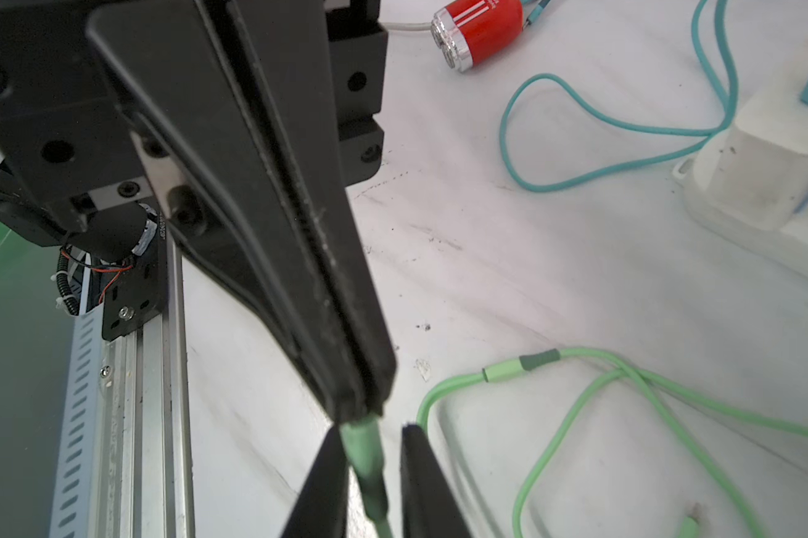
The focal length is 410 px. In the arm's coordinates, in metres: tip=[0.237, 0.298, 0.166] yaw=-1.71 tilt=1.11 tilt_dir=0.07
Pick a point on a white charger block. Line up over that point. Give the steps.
White charger block: at (760, 166)
Spot straight below the gripper: (492, 495)
Offset right in the image ≈ 0.135 m
Offset up in the image ≈ 0.100 m
Image right, in the arm's axes = (cos(yaw), sin(yaw)) = (cos(-1.71), sin(-1.71)) = (-0.139, -0.990)
Image up, in the arm's axes = (-sin(yaw), cos(yaw)) = (0.990, -0.139)
Move = offset right × image right + offset up × image up = 0.135 × (-0.139, -0.990) + 0.100 × (0.990, -0.139) = (0.080, -0.148) m
Target = tip + move = (0.237, 0.298) + (0.080, -0.148) = (0.317, 0.150) m
Length of the move = √(0.080² + (-0.148)²) = 0.168 m
Lined up before the move (within 0.02 m)? 0.168 ≥ 0.02, so no
